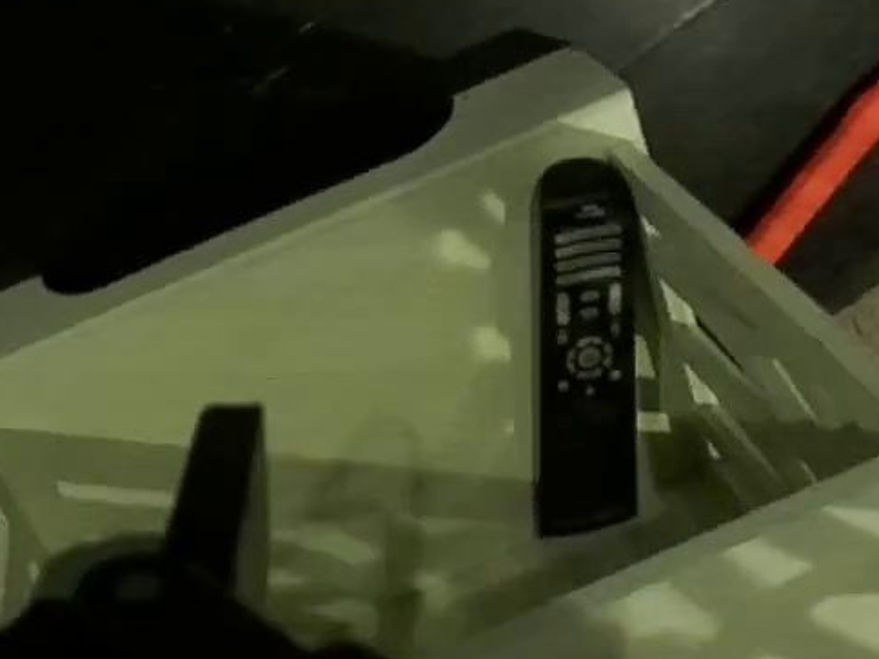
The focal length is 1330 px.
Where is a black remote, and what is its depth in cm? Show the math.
Position in the image: (591, 226)
Edge pixels: (538, 347), (632, 347)
Size in the image = 632 − 538 = 94 px
Real size ≈ 5.1 cm
Depth = focal length × real size ÷ size in the image = 1330 × 5.1 ÷ 94 = 72.2 cm
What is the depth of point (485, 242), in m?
0.71
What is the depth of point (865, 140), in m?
0.84
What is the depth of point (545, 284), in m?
0.71
